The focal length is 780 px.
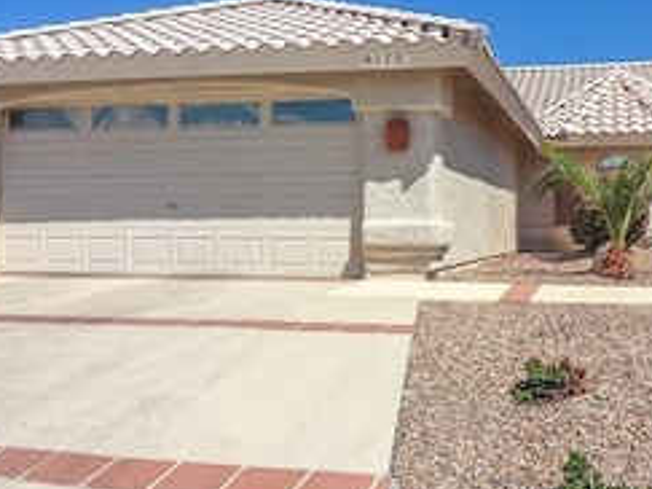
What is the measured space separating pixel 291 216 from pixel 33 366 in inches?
200

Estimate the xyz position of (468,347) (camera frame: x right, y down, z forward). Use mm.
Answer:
(1079, 764, 5716)

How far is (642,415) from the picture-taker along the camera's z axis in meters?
4.12

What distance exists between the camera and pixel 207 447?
4.12 metres

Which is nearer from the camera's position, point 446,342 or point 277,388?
point 277,388

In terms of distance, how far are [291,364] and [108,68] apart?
6338 mm

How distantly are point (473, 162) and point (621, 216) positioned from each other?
298 centimetres

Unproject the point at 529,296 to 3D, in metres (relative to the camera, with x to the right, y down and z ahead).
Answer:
(2.19, 0.55, 8.06)

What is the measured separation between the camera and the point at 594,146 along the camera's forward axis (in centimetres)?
1667

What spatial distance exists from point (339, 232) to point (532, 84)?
1535cm

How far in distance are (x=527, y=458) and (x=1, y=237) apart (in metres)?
9.70

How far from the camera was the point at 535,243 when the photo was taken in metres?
18.2

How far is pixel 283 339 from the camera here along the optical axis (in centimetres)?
624

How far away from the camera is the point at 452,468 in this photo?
12.0 feet

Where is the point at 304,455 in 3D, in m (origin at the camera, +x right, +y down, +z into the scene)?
(-0.08, 1.04, 3.95)

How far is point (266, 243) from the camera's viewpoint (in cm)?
1055

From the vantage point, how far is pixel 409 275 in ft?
32.4

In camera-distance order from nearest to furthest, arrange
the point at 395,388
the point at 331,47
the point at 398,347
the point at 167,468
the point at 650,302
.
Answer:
the point at 167,468
the point at 395,388
the point at 398,347
the point at 650,302
the point at 331,47

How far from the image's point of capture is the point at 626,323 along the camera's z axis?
6.28 meters

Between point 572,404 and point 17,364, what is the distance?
151 inches

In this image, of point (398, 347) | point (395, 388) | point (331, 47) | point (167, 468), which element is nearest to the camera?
point (167, 468)

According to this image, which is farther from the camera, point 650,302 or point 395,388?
point 650,302

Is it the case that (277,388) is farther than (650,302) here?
No
